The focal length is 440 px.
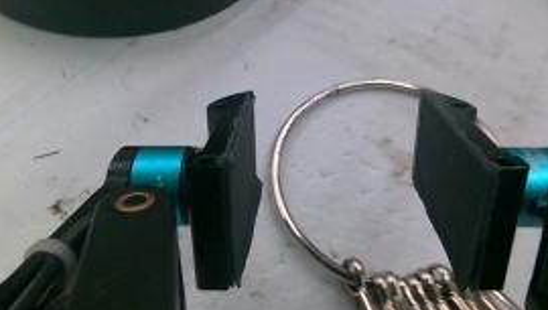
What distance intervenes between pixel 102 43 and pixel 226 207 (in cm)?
13.3

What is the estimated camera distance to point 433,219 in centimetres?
9.8

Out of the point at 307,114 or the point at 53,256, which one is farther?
the point at 307,114

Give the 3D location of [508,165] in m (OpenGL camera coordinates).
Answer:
(0.041, -0.002, -0.074)

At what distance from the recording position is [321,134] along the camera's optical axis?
0.542 feet

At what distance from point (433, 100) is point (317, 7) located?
12.1 centimetres

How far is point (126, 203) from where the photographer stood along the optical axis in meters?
0.075

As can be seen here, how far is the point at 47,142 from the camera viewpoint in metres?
0.158

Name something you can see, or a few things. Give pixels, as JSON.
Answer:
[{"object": "steel key ring", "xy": [360, 84]}]

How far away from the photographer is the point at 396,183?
15.6cm

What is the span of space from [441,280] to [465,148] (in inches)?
2.60

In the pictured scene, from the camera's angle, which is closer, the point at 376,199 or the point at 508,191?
the point at 508,191

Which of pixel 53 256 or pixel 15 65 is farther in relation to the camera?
pixel 15 65

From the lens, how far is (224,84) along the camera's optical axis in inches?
6.92

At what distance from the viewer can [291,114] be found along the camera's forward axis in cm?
16.8

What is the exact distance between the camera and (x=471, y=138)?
8.2 cm

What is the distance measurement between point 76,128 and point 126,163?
89mm

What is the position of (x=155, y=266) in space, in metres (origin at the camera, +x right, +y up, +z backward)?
(-0.016, -0.015, -0.061)
